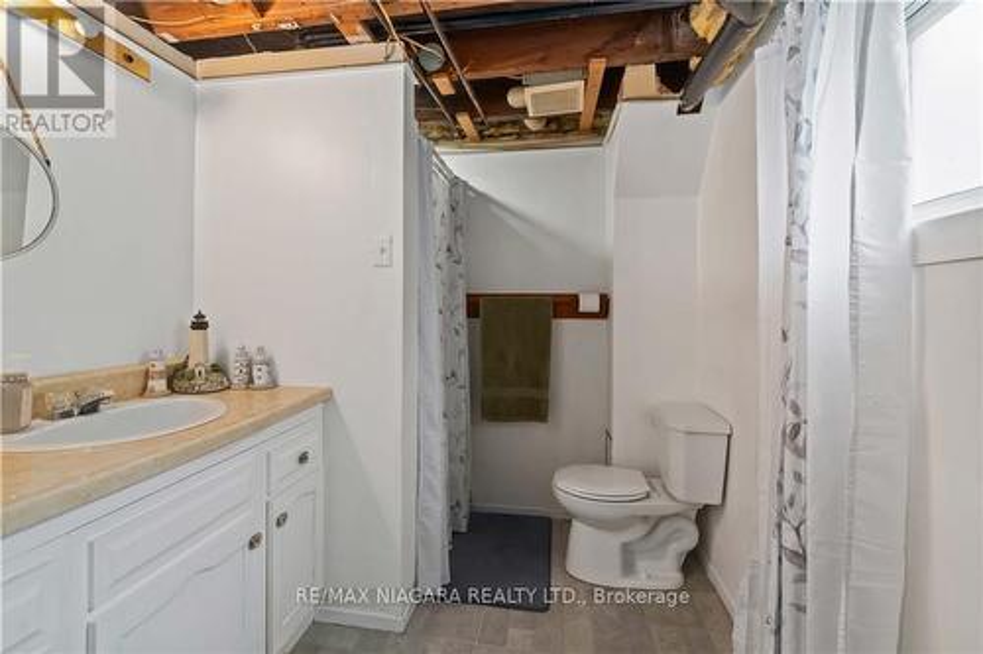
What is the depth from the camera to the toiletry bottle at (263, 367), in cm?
164.6
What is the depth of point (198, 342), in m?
1.631
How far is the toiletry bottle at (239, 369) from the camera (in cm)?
165.2
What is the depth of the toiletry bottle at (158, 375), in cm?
151.8
